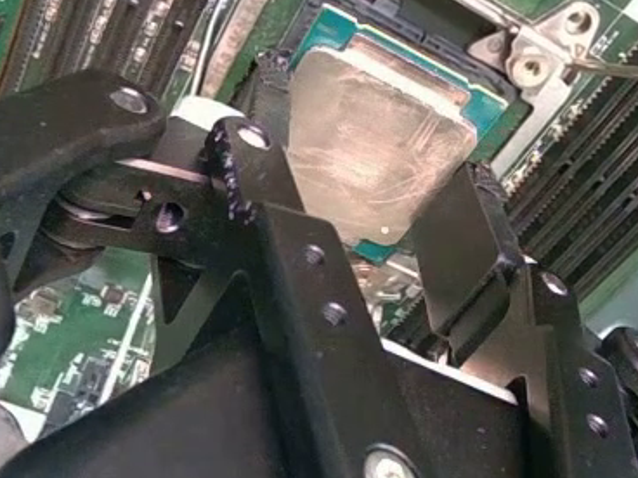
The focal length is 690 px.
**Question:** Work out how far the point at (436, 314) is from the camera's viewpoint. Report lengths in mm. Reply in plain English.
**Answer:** Relative to the camera, the point at (436, 314) sits at a depth of 134 mm.

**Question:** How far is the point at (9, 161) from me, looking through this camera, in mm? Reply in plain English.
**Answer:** The camera sees the point at (9, 161) at a depth of 79 mm.

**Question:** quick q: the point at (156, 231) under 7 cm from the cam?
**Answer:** No

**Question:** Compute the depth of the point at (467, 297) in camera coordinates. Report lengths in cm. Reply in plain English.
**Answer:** In this image, the depth of the point at (467, 297) is roughly 12.8 cm.

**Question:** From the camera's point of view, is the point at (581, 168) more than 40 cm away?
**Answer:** No

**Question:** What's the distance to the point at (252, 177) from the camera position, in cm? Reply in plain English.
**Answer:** In this image, the depth of the point at (252, 177) is roughly 10.0 cm.

